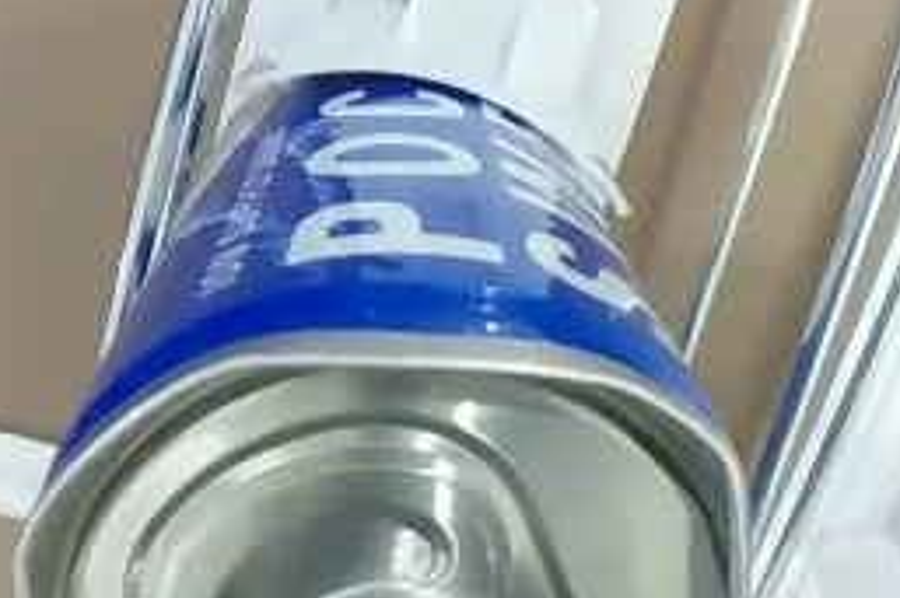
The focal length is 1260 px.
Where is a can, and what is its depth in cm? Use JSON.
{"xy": [379, 550], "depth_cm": 7.6}
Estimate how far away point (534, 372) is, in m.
0.073
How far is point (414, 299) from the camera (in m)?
0.076
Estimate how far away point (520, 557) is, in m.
0.078
